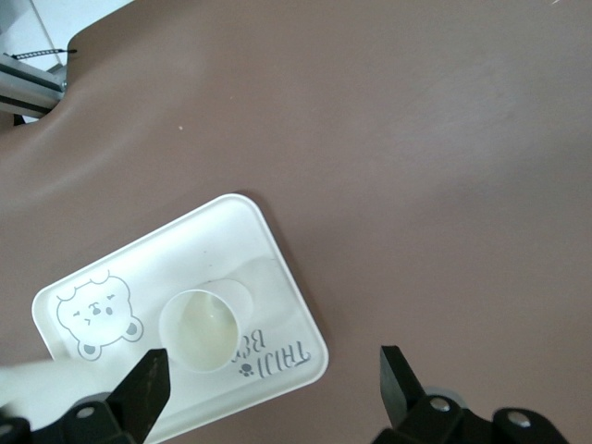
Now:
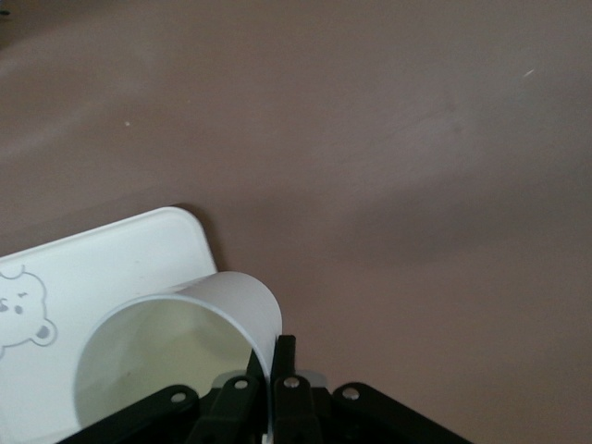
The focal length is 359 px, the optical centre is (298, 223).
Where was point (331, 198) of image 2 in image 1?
[376, 161]
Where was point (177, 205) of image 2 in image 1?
[234, 192]
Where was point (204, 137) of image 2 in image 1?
[250, 126]
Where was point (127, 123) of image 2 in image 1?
[180, 127]
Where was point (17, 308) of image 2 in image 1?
[107, 310]
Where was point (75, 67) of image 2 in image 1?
[131, 87]
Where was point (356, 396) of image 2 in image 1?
on the gripper
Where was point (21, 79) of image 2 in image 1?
[90, 106]
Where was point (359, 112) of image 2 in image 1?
[390, 75]
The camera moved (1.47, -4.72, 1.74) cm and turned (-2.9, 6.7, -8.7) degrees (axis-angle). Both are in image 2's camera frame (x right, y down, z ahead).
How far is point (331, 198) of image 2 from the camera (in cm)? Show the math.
In image 1: (376, 161)
Lens distortion: small
Corrected for the turn = (376, 161) rotated by (2.9, -6.7, 8.7) degrees = (343, 153)
Shift in y = 153 - 198 = -45 px
Pixels from centre = 153 - 223 = -70 px
Depth = (focal length * move down - pixels from centre * move ahead) / shift = (359 * (-4.72) - (-70) * 1.74) / (-45) = (-1694.48 - (-121.8)) / (-45) = -1572.68 / (-45) = 34.9 cm
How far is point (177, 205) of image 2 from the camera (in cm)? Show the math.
In image 1: (234, 192)
Lens distortion: small
Corrected for the turn = (234, 192) rotated by (2.9, -6.7, 8.7) degrees = (196, 160)
Shift in y = 160 - 205 = -45 px
Pixels from centre = 160 - 223 = -63 px
Depth = (focal length * move down - pixels from centre * move ahead) / shift = (359 * (-4.72) - (-63) * 1.74) / (-45) = (-1694.48 - (-109.62)) / (-45) = -1584.86 / (-45) = 35.2 cm
